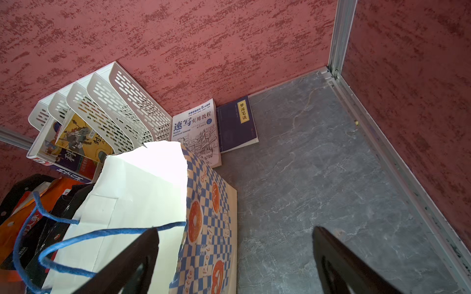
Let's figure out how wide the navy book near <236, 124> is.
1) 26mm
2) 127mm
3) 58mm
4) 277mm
2) 127mm
